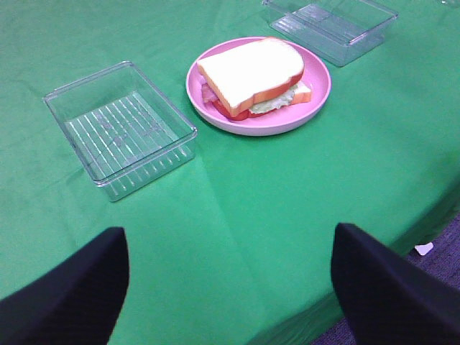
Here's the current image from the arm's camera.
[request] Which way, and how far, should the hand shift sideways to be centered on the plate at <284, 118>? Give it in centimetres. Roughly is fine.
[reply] right 9
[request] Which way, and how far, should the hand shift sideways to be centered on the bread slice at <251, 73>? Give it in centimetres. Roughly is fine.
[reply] right 4
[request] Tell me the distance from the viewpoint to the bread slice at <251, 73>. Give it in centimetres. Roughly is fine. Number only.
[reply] 49
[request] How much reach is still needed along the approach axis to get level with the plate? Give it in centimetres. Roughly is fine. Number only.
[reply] 38
